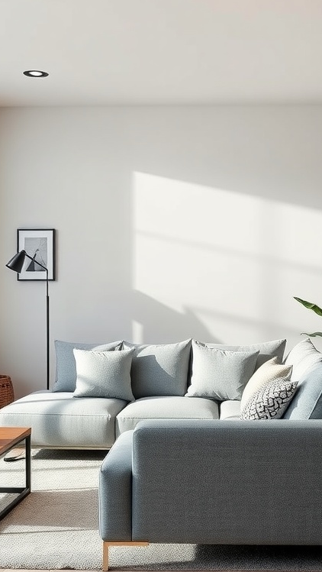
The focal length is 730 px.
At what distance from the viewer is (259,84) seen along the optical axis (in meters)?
5.39

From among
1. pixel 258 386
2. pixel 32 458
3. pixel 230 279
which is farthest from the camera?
pixel 230 279

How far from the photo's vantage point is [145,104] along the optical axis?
6058 mm

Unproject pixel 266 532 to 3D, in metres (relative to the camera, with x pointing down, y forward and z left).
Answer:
(1.04, 3.05, -0.44)

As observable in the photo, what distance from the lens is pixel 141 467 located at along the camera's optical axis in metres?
3.06

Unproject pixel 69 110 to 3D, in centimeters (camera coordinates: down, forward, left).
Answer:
(-147, 619, 76)

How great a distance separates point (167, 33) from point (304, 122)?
81.5 inches

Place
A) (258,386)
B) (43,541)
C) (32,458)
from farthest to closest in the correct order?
(32,458), (258,386), (43,541)

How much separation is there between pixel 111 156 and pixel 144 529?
374 centimetres

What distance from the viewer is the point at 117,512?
3.10m

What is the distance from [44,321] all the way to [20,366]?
44 cm

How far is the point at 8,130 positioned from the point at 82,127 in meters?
0.63

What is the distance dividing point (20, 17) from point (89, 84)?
1402 mm

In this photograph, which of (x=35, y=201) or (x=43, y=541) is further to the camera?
(x=35, y=201)

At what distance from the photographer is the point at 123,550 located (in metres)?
3.32

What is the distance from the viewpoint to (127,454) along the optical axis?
3.31 metres

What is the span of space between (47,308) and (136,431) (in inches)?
120

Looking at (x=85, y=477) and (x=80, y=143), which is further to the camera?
(x=80, y=143)

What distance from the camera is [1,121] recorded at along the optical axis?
6251 mm

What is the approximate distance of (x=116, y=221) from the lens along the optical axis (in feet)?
20.2

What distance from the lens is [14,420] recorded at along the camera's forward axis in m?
4.91

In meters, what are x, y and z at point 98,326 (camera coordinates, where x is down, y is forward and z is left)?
(0.34, 6.17, 0.52)

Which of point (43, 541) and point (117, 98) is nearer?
point (43, 541)
